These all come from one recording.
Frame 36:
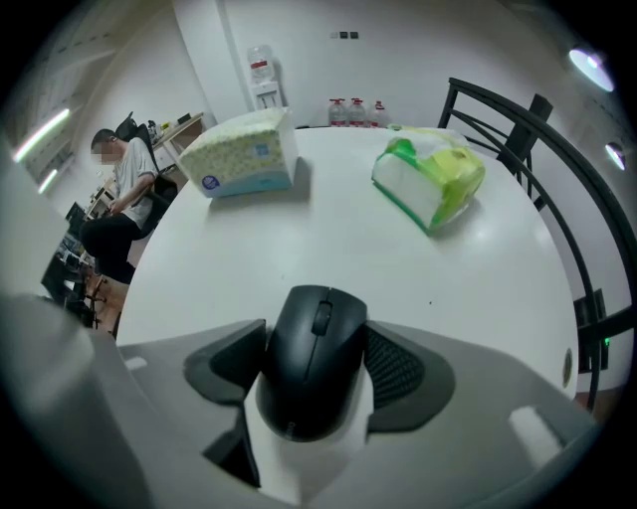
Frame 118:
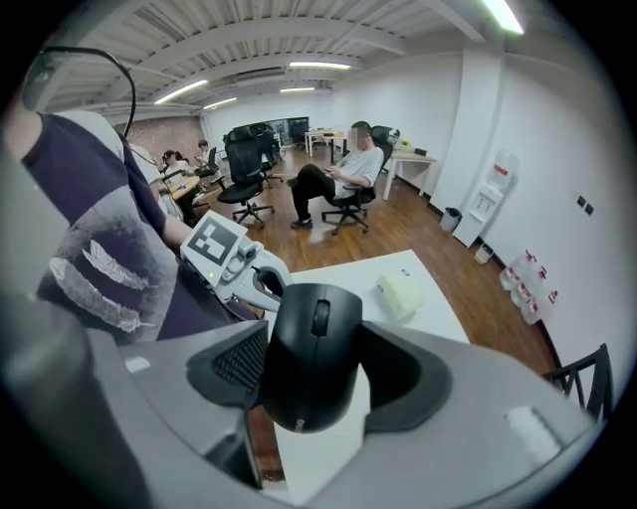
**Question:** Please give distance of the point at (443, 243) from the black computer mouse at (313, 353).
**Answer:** 95.7 inches

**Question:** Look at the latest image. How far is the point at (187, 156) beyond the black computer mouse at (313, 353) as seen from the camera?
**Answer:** 126.8 inches

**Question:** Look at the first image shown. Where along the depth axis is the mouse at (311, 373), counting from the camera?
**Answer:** 3.2 inches

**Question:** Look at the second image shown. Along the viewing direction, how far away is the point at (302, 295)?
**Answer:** 4.3 inches

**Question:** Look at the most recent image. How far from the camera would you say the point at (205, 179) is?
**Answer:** 140.3 inches

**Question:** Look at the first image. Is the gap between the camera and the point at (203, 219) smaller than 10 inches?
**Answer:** yes

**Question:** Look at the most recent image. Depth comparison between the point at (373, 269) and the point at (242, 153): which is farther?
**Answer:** the point at (242, 153)

